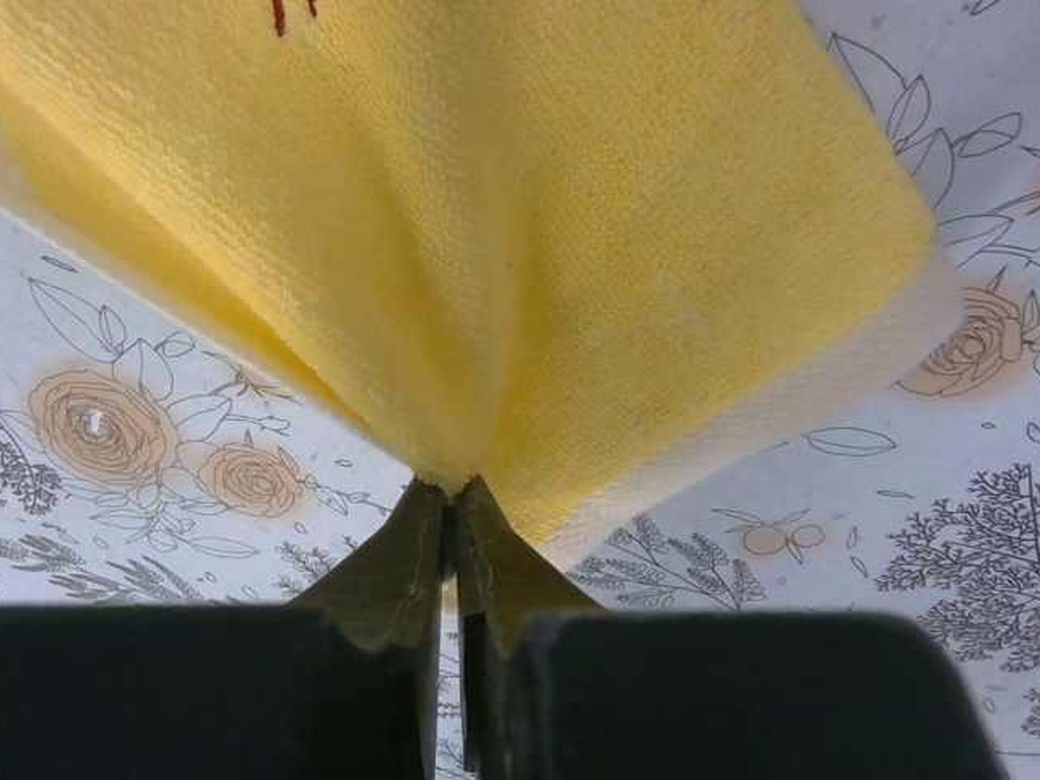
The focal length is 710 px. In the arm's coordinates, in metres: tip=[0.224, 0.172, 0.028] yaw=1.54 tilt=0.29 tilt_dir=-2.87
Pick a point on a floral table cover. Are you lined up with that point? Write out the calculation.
Floral table cover: pixel (30, 450)
Spot straight below the gripper: (461, 407)
Error right in the picture ≈ -0.120 m
Error up in the picture ≈ -0.023 m
Picture right, in the arm's axes = (cos(yaw), sin(yaw)) = (cos(1.54), sin(1.54)) = (0.031, 1.000)
Picture up, in the arm's axes = (-sin(yaw), cos(yaw)) = (-1.000, 0.031)
Move = error right · picture right + error up · picture up = -0.120 · (0.031, 1.000) + (-0.023) · (-1.000, 0.031) = (0.019, -0.121) m
New position = tip + move = (0.224, 0.172) + (0.019, -0.121) = (0.243, 0.051) m
Distance to move = √(0.019² + (-0.121)²) = 0.122 m
Lined up (within 0.02 m)? 0.122 ≥ 0.02, so no
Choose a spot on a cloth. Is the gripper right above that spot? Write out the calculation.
Cloth: pixel (541, 220)
Spot straight below the gripper: (461, 407)
Error right in the picture ≈ 0.015 m
Error up in the picture ≈ 0.050 m
Picture right, in the arm's axes = (cos(yaw), sin(yaw)) = (cos(1.54), sin(1.54)) = (0.031, 1.000)
Picture up, in the arm's axes = (-sin(yaw), cos(yaw)) = (-1.000, 0.031)
Move = error right · picture right + error up · picture up = 0.015 · (0.031, 1.000) + 0.050 · (-1.000, 0.031) = (-0.050, 0.017) m
New position = tip + move = (0.224, 0.172) + (-0.050, 0.017) = (0.174, 0.189) m
Distance to move = √((-0.050)² + 0.017²) = 0.053 m
Lined up (within 0.02 m)? 0.053 ≥ 0.02, so no
